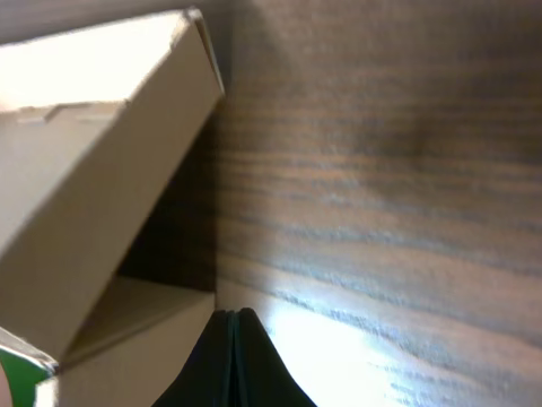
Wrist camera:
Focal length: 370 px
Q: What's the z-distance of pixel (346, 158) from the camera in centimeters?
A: 16.7 centimetres
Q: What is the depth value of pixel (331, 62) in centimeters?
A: 16.8 centimetres
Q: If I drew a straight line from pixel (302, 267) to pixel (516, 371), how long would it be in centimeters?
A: 9.0 centimetres
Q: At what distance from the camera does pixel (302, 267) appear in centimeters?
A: 17.5 centimetres
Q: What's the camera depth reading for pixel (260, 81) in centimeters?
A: 18.0 centimetres
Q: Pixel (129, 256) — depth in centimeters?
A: 21.0 centimetres
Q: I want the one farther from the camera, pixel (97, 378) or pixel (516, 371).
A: pixel (516, 371)
